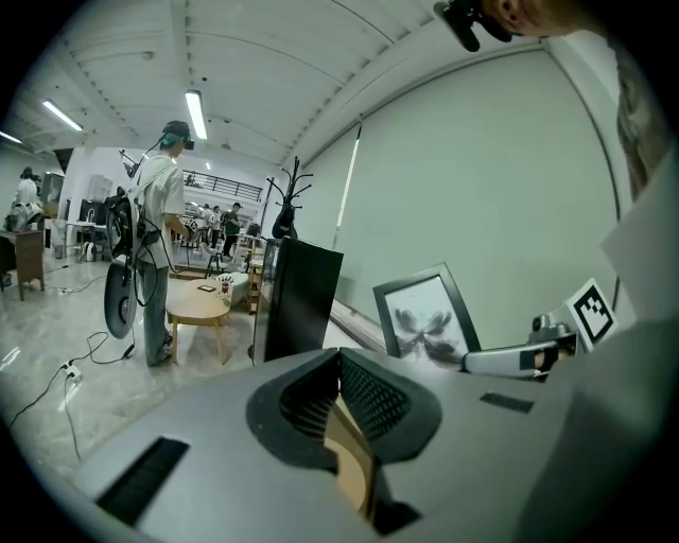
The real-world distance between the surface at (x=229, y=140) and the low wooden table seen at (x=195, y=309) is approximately 3.4 metres.
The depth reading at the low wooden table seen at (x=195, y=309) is 0.9 metres.
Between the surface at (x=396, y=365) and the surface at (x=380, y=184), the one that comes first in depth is the surface at (x=396, y=365).
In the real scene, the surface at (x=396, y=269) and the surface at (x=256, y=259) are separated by 2.1 metres, point to point.
